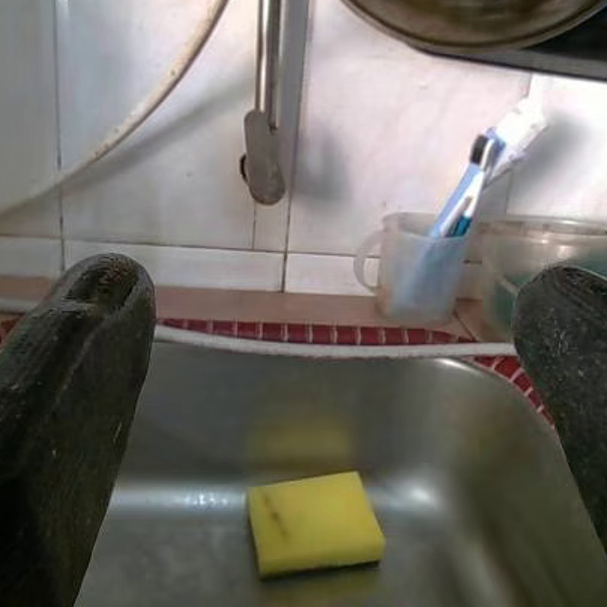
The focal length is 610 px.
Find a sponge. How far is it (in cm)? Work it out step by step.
Location: (317, 522)
Opposite edges: (251, 534), (375, 515)
Span in the image = √((375 − 251)² + (534 − 515)²) = 125 px
Real span ≈ 9.4 cm
Distance from the camera = focal length × real span / span in the image = 610 × 9.4 / 125 = 45.9 cm
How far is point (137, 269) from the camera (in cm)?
10.1
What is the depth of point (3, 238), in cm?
49.6
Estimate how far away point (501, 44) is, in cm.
44.7
